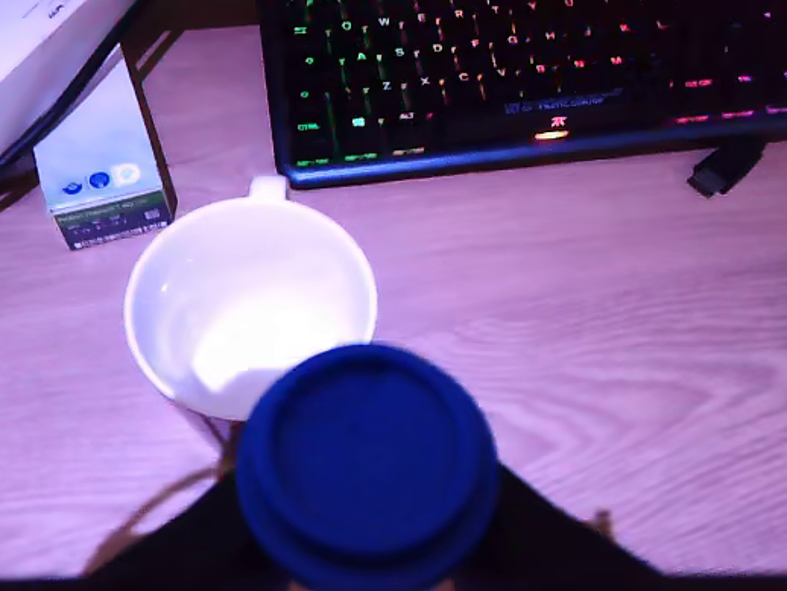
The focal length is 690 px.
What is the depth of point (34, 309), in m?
0.31
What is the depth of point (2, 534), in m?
0.26
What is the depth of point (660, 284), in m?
0.32
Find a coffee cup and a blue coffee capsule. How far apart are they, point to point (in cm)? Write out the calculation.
Coffee cup: pixel (193, 275), depth ~ 25.1 cm
Blue coffee capsule: pixel (366, 459), depth ~ 7.7 cm
Gap across the image ~ 5.9 cm
Depth gap = 25.1 - 7.7 = 17.4 cm
Total distance = sqrt(gap across the image**2 + depth gap**2) = sqrt(5.9**2 + 17.4**2) = 18.4 cm
